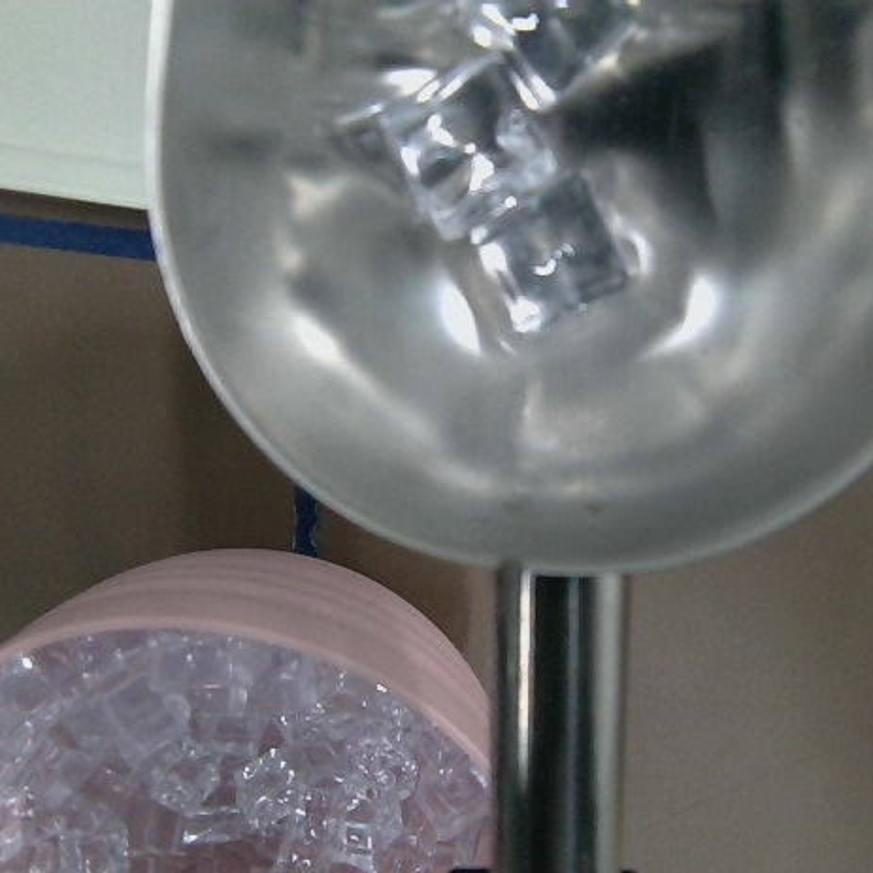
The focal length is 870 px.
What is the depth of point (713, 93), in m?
0.140
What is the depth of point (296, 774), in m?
0.311
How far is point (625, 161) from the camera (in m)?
0.142
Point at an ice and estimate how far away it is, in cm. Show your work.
Pixel: (549, 253)
Endpoints: (496, 280), (606, 226)
Size in the image = √((606 - 496)² + (280 - 226)²) = 123 px
Real size ≈ 2.0 cm
Distance = focal length · real size / size in the image = 870 · 2.0 / 123 = 14.1 cm
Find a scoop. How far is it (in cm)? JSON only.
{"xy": [545, 381], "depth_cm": 14.1}
